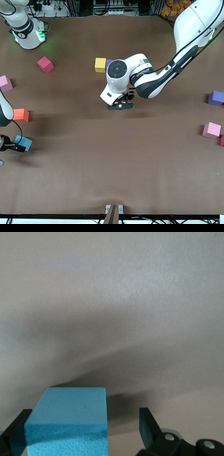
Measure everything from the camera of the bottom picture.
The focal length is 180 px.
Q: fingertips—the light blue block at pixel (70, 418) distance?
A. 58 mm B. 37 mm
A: B. 37 mm
